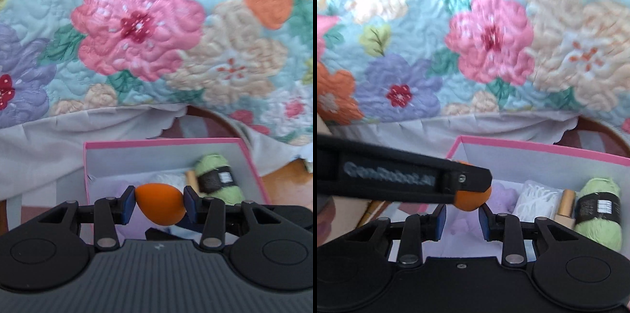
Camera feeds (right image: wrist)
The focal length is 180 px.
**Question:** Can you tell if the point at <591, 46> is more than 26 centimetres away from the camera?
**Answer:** No

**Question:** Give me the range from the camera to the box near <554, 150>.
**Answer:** Approximately 23.5 centimetres

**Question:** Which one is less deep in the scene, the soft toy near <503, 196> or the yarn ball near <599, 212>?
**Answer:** The yarn ball

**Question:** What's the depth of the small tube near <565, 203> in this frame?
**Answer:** Approximately 23.5 centimetres

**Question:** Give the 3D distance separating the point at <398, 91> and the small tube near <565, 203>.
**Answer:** Approximately 32.8 centimetres

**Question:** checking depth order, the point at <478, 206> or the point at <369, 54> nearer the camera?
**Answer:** The point at <478, 206>

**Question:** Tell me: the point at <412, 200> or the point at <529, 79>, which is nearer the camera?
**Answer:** The point at <412, 200>

